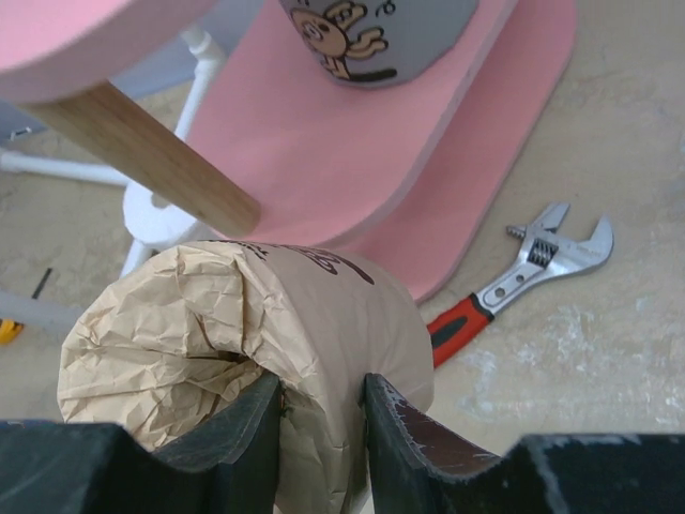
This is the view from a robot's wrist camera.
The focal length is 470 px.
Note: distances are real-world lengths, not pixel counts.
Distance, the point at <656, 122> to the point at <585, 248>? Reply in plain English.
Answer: My estimate is 13.8cm.
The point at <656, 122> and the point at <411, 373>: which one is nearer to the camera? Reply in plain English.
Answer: It looks like the point at <411, 373> is nearer.
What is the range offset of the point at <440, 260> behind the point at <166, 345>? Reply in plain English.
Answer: by 28.2cm
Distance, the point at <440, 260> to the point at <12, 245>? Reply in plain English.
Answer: ~65.6cm
